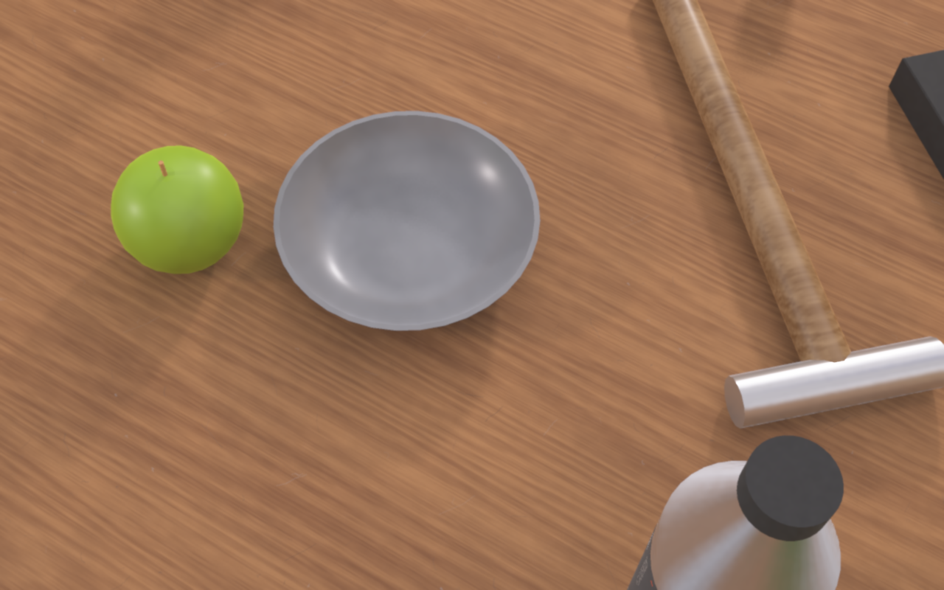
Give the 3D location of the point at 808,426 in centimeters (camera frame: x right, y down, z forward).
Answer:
(17.2, 6.7, 58.2)

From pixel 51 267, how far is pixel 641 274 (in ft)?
1.065

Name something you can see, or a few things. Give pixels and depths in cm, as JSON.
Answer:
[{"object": "bowl", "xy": [406, 220], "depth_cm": 63.9}]

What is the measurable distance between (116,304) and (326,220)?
0.122 m

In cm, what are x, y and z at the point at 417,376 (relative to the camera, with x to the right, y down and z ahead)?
(-2.9, 4.3, 59.4)

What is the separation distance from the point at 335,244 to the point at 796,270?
24.9cm

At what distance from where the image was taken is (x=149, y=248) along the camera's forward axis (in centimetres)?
58.2

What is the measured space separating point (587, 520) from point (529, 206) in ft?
0.564

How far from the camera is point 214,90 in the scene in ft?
2.266

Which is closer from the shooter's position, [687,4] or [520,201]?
[520,201]

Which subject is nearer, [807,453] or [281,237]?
[807,453]

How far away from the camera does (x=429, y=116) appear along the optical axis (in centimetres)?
64.3

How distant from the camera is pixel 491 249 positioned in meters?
0.625

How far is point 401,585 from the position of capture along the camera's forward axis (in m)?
0.537

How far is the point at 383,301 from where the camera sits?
0.610 meters

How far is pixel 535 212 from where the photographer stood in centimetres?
61.0

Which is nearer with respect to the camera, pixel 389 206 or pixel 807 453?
pixel 807 453

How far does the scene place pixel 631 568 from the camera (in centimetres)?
54.3
